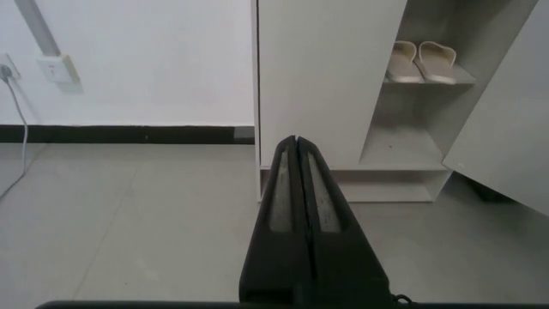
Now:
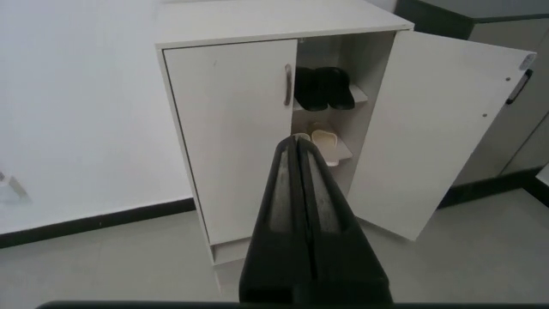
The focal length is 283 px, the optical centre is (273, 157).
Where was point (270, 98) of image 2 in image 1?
out of view
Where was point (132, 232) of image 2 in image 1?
[176, 152]
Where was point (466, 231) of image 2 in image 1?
out of view
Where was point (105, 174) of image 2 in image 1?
[159, 72]
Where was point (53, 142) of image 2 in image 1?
[111, 14]
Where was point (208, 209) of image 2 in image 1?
[269, 102]
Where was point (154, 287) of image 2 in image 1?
[187, 211]
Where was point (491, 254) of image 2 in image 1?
out of view
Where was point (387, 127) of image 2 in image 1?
out of view
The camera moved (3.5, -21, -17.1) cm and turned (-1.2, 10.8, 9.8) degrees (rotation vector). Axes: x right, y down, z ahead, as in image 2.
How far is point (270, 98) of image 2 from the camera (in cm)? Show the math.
Match in image 1: out of view, so can't triangulate
Estimated depth ≈ 50.0 cm
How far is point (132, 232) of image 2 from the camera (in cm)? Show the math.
Match in image 1: (176, 152)
Lens distortion: small
Without the rotation = (176, 152) rotated by (1.2, -10.8, -9.8) degrees = (112, 168)
Parallax in y = 168 − 232 = -64 px
Pixels from centre = 168 − 157 = 11 px
Depth = (focal length × move down − pixels from centre × move ahead) / parallax = (283 × (-21) − 11 × (-17.1)) / (-64) = (-5943 − (-188.1)) / (-64) = -5754.9 / (-64) = 89.9 cm
